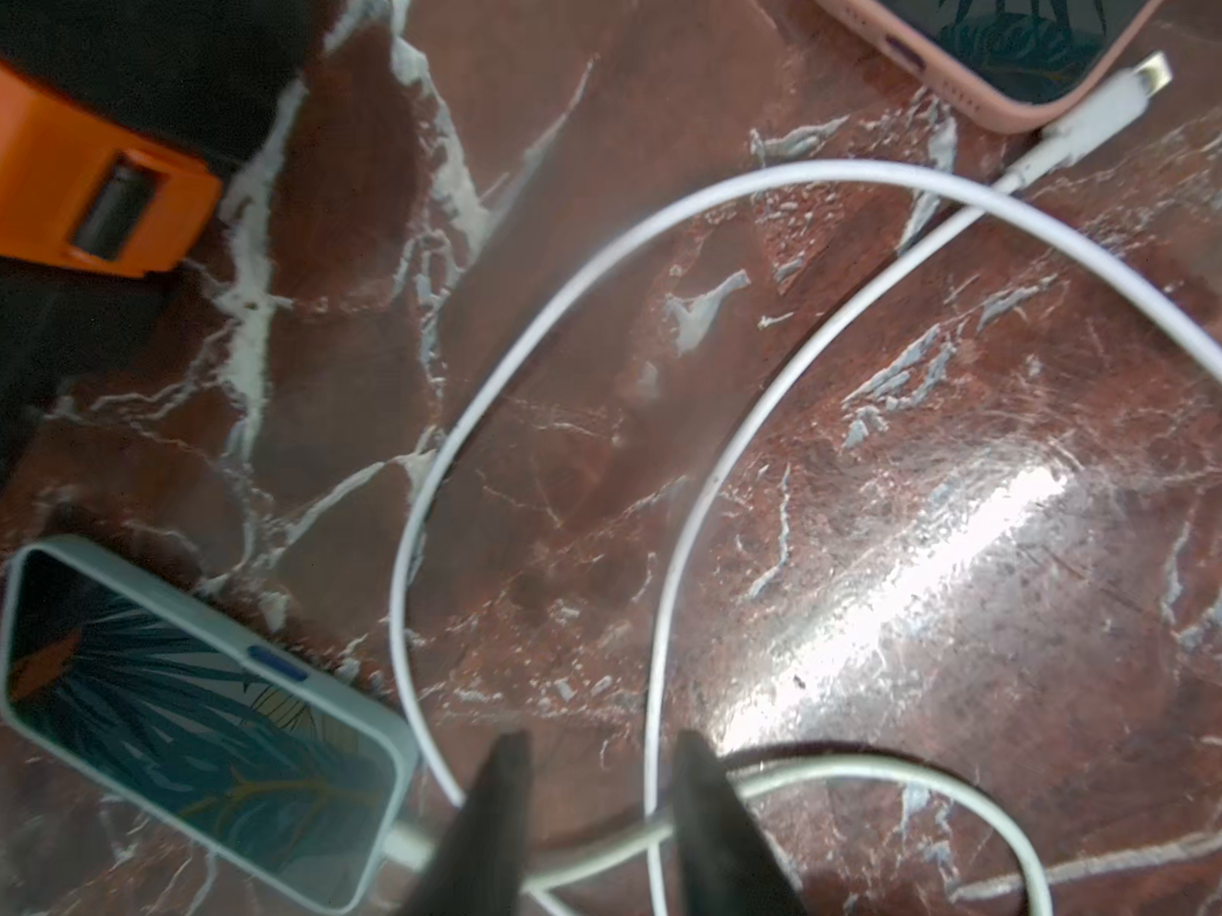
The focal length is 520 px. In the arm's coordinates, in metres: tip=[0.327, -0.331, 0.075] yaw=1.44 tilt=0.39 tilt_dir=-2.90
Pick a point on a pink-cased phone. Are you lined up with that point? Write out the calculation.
Pink-cased phone: at (1006, 117)
Where the gripper would land: (627, 614)
Offset right in the image ~ 0.087 m
Offset up in the image ~ 0.119 m
Image right, in the arm's axes = (cos(yaw), sin(yaw)) = (cos(1.44), sin(1.44)) = (0.130, 0.991)
Image up, in the arm's axes = (-sin(yaw), cos(yaw)) = (-0.991, 0.130)
Move = offset right * image right + offset up * image up = 0.087 * (0.130, 0.991) + 0.119 * (-0.991, 0.130) = (-0.107, 0.102) m
New position = tip + move = (0.327, -0.331) + (-0.107, 0.102) = (0.220, -0.229) m
Length of the move = sqrt((-0.107)**2 + 0.102**2) = 0.148 m
Lined up (within 0.02 m)? 0.148 >= 0.02, so no
